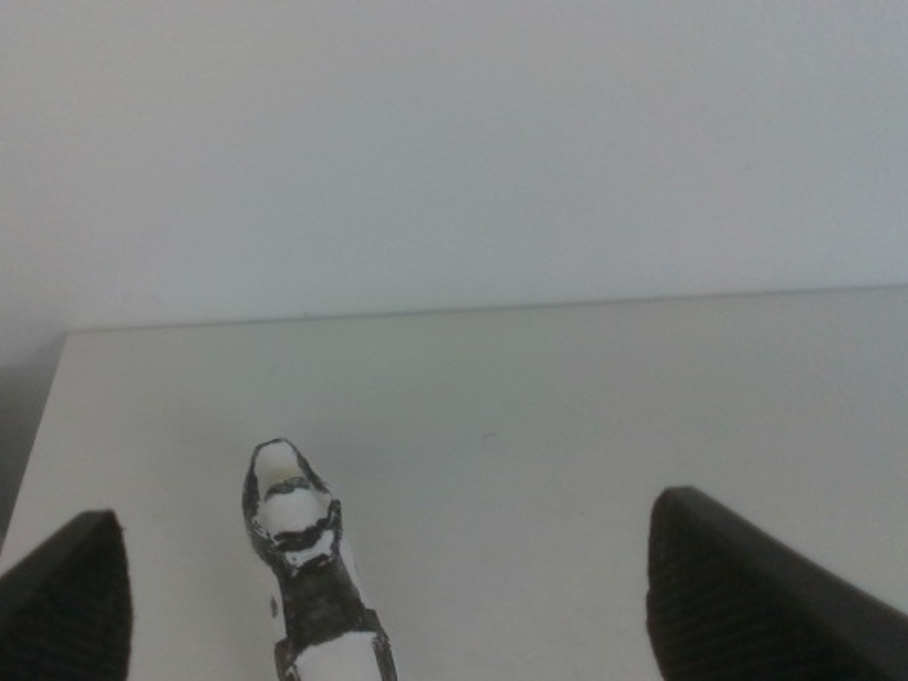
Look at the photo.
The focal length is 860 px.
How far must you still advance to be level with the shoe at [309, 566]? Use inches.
9.9 inches
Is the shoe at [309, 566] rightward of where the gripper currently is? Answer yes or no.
No
